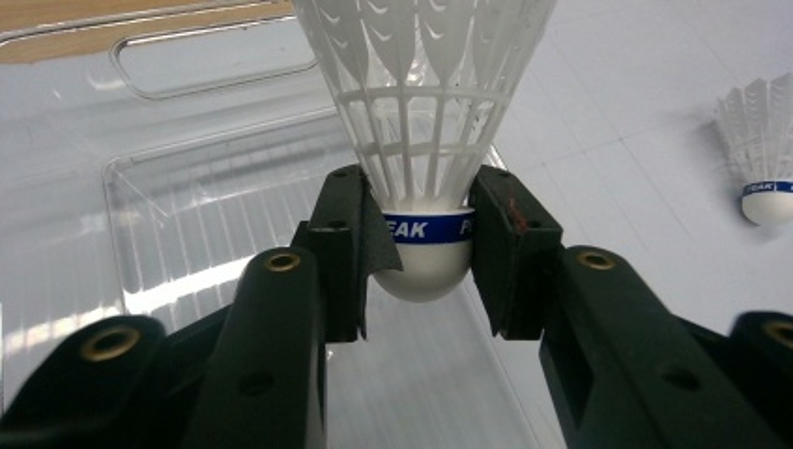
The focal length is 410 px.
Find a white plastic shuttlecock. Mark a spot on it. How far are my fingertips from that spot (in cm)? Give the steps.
Where the fingertips would meet: pixel (415, 207), depth ≈ 10.8 cm
White plastic shuttlecock: pixel (756, 109), depth ≈ 23.0 cm
Forward = object depth − fingertip depth = 23.0 − 10.8 = 12.2 cm
Right of the fingertips ≈ 20.0 cm
Down from the fingertips ≈ -6.1 cm
Distance = √(forward² + right² + down²) = √(12.2² + 20.0² + (-6.1)²) = 24.2 cm
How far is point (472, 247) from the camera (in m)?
0.101
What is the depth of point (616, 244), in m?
0.227
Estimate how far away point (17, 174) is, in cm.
20.0
